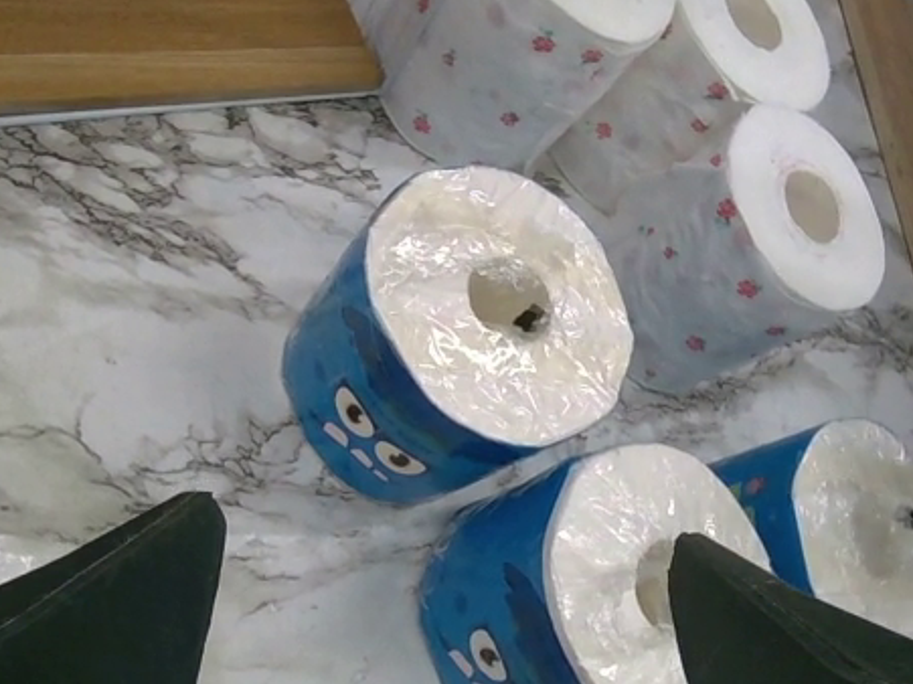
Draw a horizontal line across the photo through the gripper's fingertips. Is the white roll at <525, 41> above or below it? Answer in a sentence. The white roll at <525, 41> appears above the gripper's fingertips in the photo.
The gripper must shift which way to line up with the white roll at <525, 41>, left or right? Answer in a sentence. I'm going with right.
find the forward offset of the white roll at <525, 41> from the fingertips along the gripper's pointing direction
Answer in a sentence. That'd be 27.6 cm.
